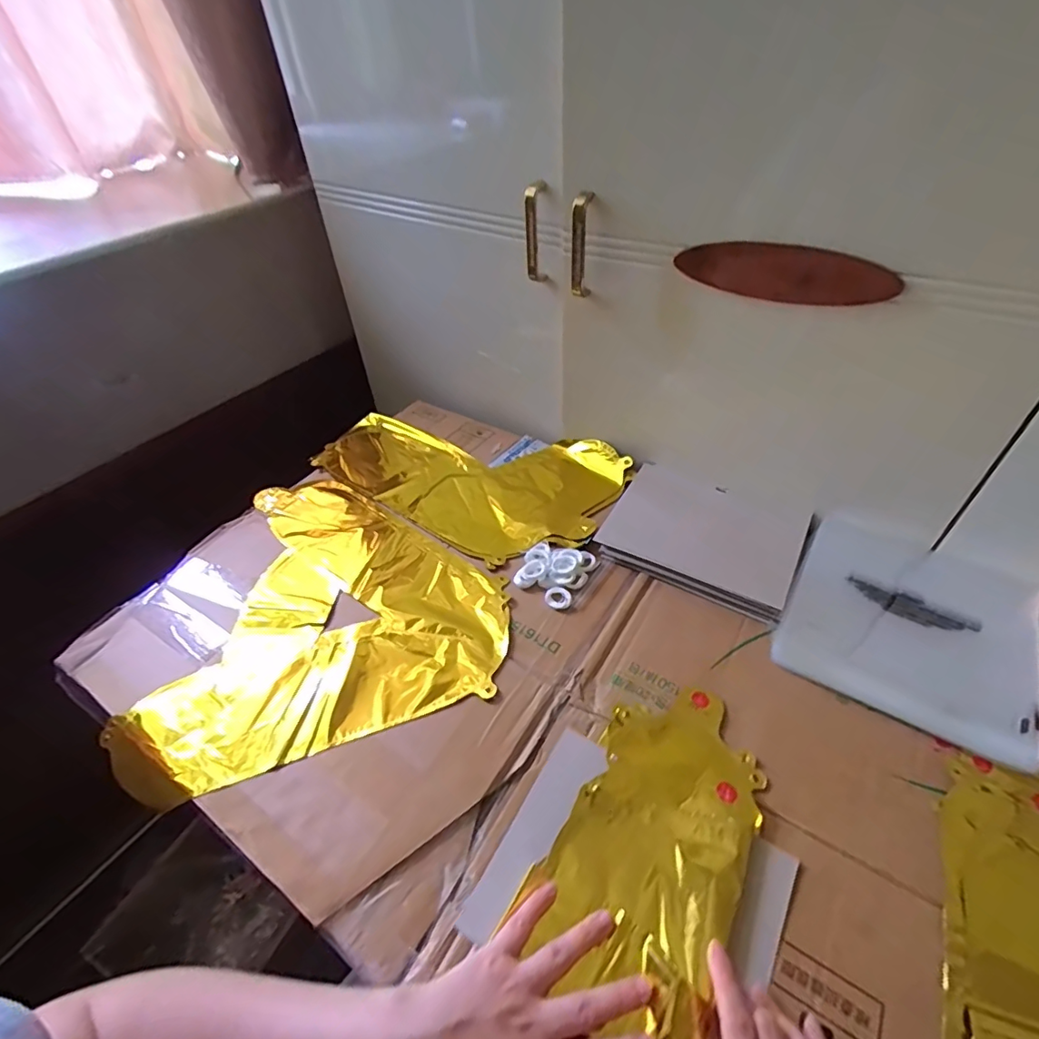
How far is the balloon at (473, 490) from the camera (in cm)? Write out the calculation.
Edge pixels: (314, 460), (619, 496)
Actual span ≈ 42.1 cm
Span in pixels = √((619 - 314)² + (496 - 460)²) = 307 px
Focal length ≈ 530 px
Distance = focal length × actual span / span in pixels = 530 × 42.1 / 307 = 72.7 cm
